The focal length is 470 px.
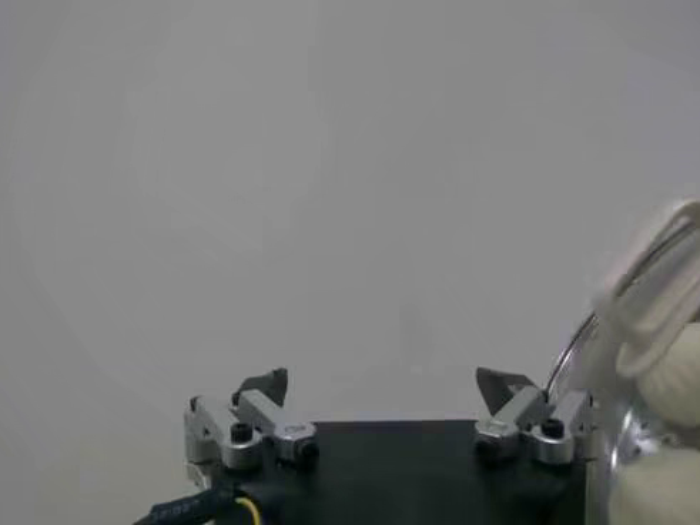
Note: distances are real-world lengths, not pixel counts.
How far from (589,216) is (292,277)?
15.46 inches

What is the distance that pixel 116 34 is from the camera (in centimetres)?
63.8

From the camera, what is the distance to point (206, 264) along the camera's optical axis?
0.608 metres

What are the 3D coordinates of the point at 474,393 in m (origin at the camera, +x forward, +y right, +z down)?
(0.588, 0.157, 0.165)

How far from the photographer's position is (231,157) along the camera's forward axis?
0.620 meters

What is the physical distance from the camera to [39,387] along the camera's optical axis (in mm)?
596

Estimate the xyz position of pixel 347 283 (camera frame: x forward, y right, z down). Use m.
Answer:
(0.602, -0.004, 0.027)

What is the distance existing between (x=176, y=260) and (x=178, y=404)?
0.183 metres

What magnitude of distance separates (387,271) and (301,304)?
0.385 ft

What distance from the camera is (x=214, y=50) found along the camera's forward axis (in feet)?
2.079

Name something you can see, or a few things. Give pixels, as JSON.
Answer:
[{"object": "cover handle", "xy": [675, 278]}]

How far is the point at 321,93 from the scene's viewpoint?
0.625 meters

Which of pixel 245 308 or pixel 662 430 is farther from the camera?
pixel 245 308

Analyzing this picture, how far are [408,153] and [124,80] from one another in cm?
39.3

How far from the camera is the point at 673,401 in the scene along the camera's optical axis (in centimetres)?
31.5

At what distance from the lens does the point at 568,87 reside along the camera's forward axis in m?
0.613

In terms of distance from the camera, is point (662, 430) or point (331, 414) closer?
point (662, 430)

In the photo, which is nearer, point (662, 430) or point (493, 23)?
point (662, 430)
